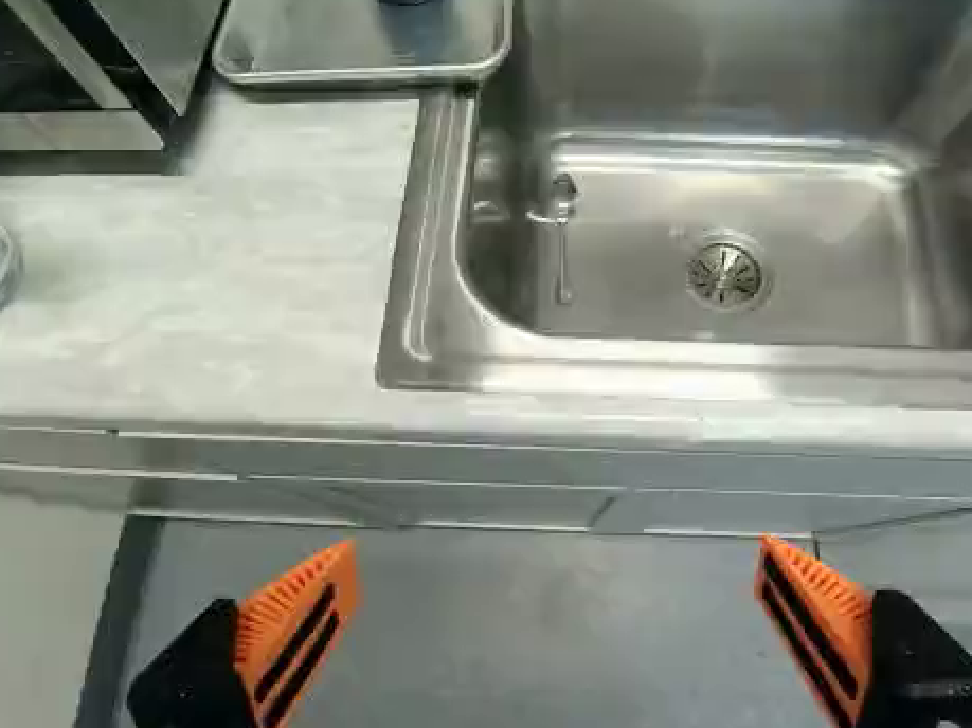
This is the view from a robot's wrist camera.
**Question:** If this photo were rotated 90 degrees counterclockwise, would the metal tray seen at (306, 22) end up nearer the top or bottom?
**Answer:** bottom

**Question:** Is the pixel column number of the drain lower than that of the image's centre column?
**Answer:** no

